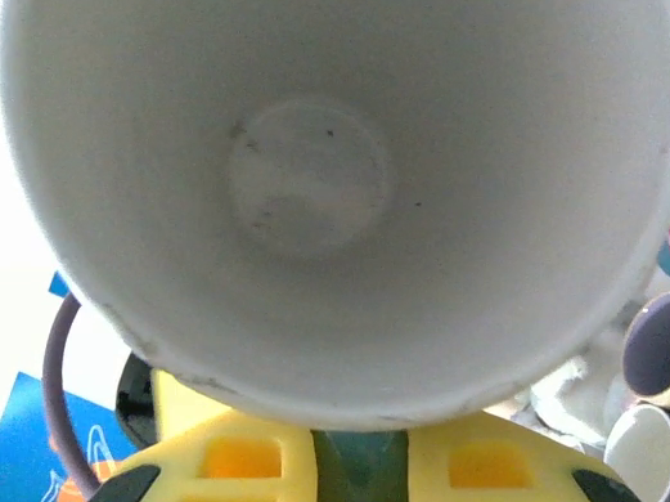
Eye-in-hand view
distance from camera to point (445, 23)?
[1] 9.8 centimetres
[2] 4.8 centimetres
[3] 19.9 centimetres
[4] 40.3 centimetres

1

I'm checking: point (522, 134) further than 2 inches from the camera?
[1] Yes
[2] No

1

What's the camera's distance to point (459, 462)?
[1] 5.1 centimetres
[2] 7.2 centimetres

2

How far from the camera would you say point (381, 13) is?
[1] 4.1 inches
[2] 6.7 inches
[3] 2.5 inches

1

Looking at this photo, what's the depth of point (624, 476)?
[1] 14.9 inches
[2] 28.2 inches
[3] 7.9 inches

1

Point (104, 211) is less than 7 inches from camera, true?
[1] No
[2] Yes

2

